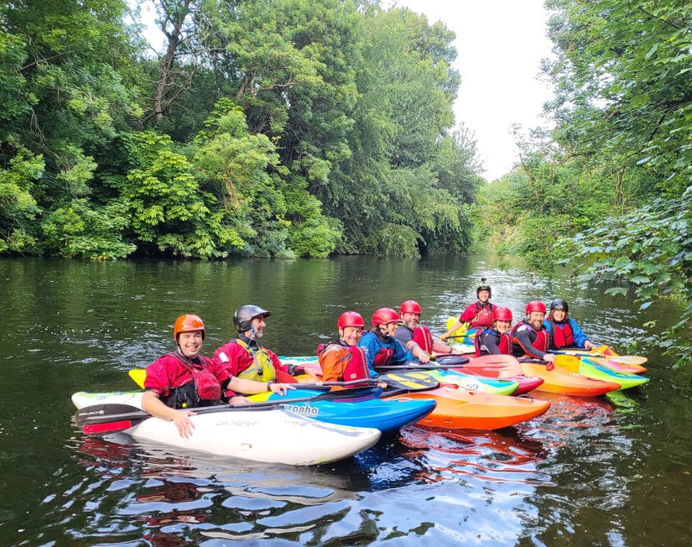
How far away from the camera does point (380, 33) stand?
116ft

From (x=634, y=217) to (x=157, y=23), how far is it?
1096 inches

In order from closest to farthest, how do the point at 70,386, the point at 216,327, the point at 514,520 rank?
the point at 514,520 < the point at 70,386 < the point at 216,327

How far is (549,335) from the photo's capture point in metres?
8.79

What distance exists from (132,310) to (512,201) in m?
9.06

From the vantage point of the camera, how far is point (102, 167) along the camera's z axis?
74.7 ft

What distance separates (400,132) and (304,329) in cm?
3116

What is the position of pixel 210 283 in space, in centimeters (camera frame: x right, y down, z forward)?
(-389, 28, 1578)

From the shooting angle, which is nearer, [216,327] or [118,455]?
[118,455]

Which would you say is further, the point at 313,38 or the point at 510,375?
the point at 313,38

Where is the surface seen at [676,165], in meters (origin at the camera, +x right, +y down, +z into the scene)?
(2.81, -0.92, 4.60)

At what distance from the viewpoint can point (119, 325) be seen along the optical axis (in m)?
9.83

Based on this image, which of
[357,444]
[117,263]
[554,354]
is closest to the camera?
[357,444]

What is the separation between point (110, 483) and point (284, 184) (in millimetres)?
26194

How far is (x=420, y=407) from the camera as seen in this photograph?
4980 millimetres

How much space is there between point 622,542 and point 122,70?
24.6 meters

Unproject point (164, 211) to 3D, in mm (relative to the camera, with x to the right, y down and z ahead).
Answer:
(-7469, -2540, 22811)

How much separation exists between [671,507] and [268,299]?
1074cm

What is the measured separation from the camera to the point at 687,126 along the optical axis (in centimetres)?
446

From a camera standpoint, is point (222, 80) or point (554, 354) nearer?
point (554, 354)

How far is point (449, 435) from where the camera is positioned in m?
5.53

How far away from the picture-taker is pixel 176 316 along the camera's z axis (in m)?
10.9

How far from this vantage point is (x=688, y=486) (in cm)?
414
